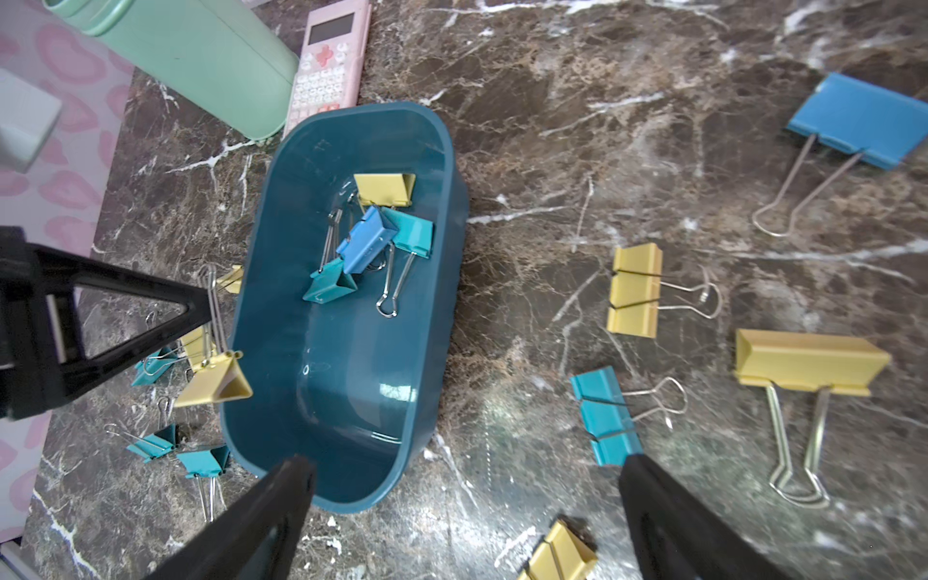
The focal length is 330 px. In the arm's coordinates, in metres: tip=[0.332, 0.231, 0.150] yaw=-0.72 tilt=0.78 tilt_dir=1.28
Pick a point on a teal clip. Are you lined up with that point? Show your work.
Teal clip: pixel (604, 416)
Going straight down, the gripper lands at: (539, 417)
Gap right in the image ≈ 0.041 m
Gap up in the image ≈ 0.005 m
Image right, in the arm's axes = (cos(yaw), sin(yaw)) = (cos(-0.72), sin(-0.72)) = (0.752, -0.659)
Image up, in the arm's axes = (-sin(yaw), cos(yaw)) = (0.659, 0.752)
Move = gap right × image right + gap up × image up = 0.041 × (0.752, -0.659) + 0.005 × (0.659, 0.752) = (0.034, -0.023) m
Target = tip + move = (0.332, 0.231) + (0.034, -0.023) = (0.366, 0.208) m
Distance to move = √(0.034² + (-0.023)²) = 0.041 m
Lined up (within 0.02 m)? 0.041 ≥ 0.02, so no
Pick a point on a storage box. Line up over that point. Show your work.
Storage box: pixel (352, 114)
Going straight down, the gripper lands at: (539, 417)
Gap right in the image ≈ -0.112 m
Gap up in the image ≈ 0.196 m
Image right, in the arm's axes = (cos(yaw), sin(yaw)) = (cos(-0.72), sin(-0.72)) = (0.752, -0.659)
Image up, in the arm's axes = (-sin(yaw), cos(yaw)) = (0.659, 0.752)
Move = gap right × image right + gap up × image up = -0.112 × (0.752, -0.659) + 0.196 × (0.659, 0.752) = (0.045, 0.221) m
Target = tip + move = (0.332, 0.231) + (0.045, 0.221) = (0.377, 0.452) m
Distance to move = √(0.045² + 0.221²) = 0.226 m
Already lined up (within 0.02 m)? 0.226 ≥ 0.02, so no
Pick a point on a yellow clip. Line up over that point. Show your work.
Yellow clip: pixel (216, 387)
Going straight down, the gripper lands at: (539, 417)
Gap right in the image ≈ -0.148 m
Gap up in the image ≈ 0.020 m
Image right, in the arm's axes = (cos(yaw), sin(yaw)) = (cos(-0.72), sin(-0.72)) = (0.752, -0.659)
Image up, in the arm's axes = (-sin(yaw), cos(yaw)) = (0.659, 0.752)
Move = gap right × image right + gap up × image up = -0.148 × (0.752, -0.659) + 0.020 × (0.659, 0.752) = (-0.098, 0.113) m
Target = tip + move = (0.332, 0.231) + (-0.098, 0.113) = (0.234, 0.344) m
Distance to move = √((-0.098)² + 0.113²) = 0.150 m
Already lined up (within 0.02 m)? 0.150 ≥ 0.02, so no
